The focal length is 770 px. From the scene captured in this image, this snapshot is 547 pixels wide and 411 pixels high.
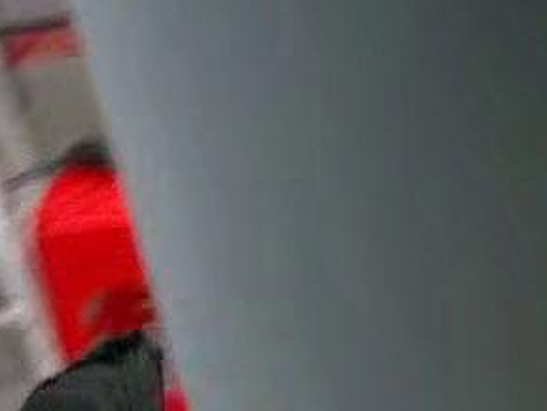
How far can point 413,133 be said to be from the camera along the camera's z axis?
0.04 m

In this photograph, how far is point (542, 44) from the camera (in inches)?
1.61

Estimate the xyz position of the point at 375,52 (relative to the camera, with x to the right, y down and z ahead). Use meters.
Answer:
(0.005, -0.008, 0.040)

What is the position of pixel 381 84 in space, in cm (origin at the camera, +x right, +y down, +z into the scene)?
(0.6, -0.6, 4.1)

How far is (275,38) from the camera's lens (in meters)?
0.04

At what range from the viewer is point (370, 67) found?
0.04 meters

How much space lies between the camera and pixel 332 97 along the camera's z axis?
0.136 ft

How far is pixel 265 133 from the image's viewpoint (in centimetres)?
4.4

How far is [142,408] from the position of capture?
9.3 cm

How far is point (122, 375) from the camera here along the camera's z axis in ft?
0.30

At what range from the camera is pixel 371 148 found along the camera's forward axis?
0.04m
